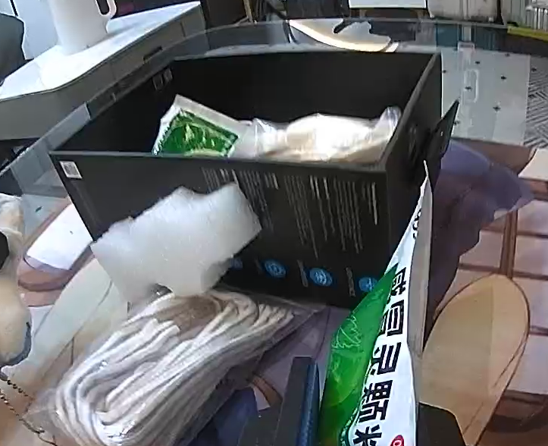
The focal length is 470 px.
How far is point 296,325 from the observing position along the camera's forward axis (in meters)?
0.190

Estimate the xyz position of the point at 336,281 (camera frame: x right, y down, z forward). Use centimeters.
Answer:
(2.6, 2.4, 18.9)

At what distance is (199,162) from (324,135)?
56 millimetres

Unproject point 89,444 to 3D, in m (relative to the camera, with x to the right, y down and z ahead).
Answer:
(-0.065, 0.072, 0.135)

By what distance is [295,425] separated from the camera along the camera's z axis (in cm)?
8.3

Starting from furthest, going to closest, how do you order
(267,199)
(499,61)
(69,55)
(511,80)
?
(69,55) > (499,61) > (511,80) > (267,199)

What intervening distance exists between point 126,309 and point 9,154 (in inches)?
53.96

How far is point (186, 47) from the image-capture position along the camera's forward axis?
627 mm

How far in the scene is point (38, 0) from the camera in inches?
105.43

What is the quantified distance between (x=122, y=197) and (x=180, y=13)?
123.1 centimetres

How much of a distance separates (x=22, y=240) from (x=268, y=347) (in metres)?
0.124

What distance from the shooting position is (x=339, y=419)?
0.312 ft

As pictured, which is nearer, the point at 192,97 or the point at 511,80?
the point at 192,97

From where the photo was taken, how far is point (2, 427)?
0.613 ft

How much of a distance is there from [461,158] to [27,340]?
256mm

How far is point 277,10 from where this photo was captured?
2293mm

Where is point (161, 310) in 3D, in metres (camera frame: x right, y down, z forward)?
(-0.049, 0.036, 0.192)

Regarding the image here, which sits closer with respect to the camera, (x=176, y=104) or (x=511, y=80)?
(x=176, y=104)

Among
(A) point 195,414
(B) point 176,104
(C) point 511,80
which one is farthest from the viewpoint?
(C) point 511,80

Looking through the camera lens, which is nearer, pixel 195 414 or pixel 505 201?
pixel 195 414

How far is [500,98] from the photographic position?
0.339m

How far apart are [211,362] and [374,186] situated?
8.5 centimetres

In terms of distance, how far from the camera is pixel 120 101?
0.863 ft
